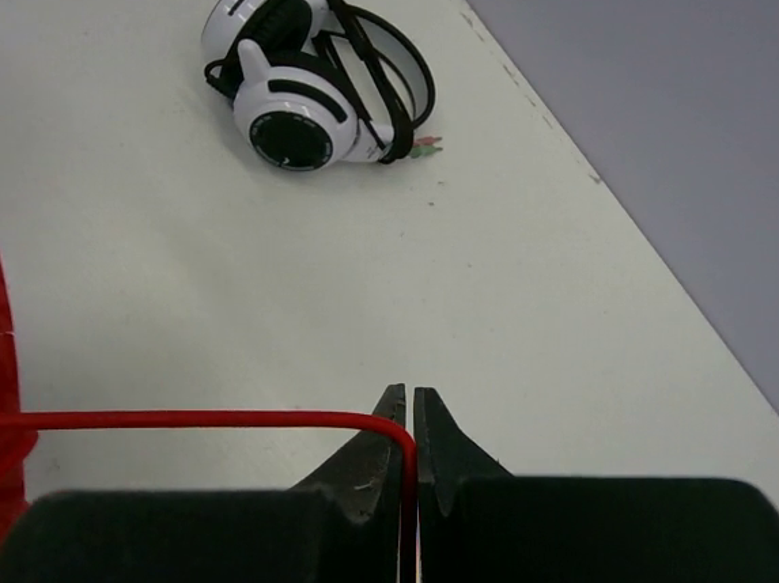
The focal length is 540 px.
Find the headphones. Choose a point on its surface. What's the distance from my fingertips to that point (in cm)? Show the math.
Where the fingertips would meet: pixel (407, 393), depth ≈ 14.9 cm
Headphones: pixel (301, 112), depth ≈ 39.5 cm
Ahead = object depth - fingertip depth = 39.5 - 14.9 = 24.6 cm
Right of the fingertips ≈ -8.2 cm
Down from the fingertips ≈ -17.0 cm
Distance = sqrt(ahead^2 + right^2 + down^2) = sqrt(24.6^2 + (-8.2)^2 + (-17.0)^2) = 31.0 cm
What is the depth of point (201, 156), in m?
0.446
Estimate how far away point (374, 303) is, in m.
0.472
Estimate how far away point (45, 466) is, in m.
0.356
